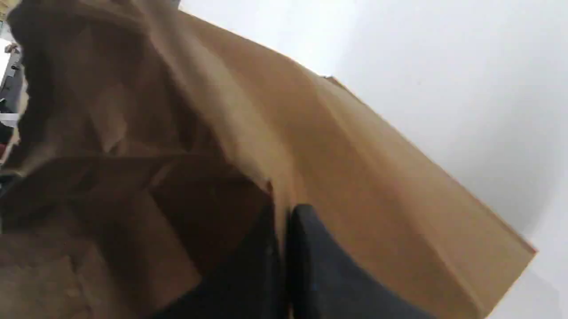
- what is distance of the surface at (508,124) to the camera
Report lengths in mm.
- 345 mm
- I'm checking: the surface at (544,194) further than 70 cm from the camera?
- nope
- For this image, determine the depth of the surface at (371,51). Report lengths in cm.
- 47.7 cm
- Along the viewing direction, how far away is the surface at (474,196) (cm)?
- 32.3 cm
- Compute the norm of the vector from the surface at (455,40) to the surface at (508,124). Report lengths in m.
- 0.102 m
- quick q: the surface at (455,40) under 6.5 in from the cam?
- nope
